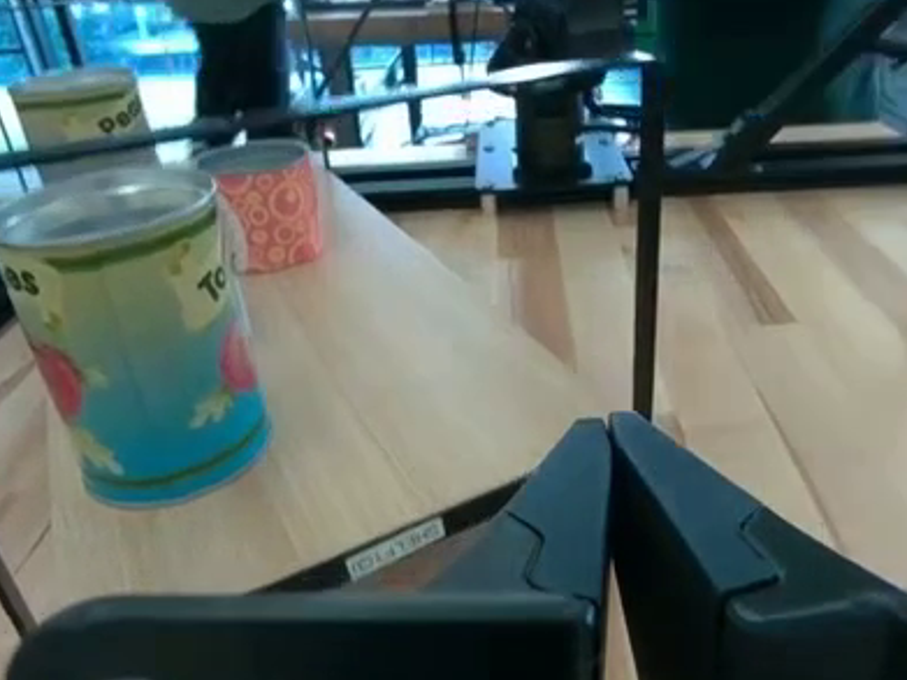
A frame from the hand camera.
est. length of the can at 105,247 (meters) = 0.12
